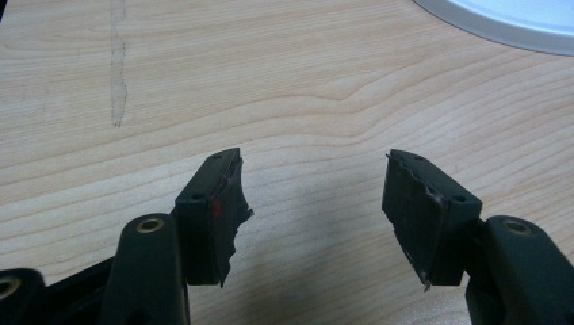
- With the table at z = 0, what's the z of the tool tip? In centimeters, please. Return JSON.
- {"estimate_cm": 2.4}
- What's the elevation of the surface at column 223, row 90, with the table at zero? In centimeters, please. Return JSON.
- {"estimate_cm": 0.0}
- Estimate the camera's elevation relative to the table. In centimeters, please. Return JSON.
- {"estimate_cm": 12.7}
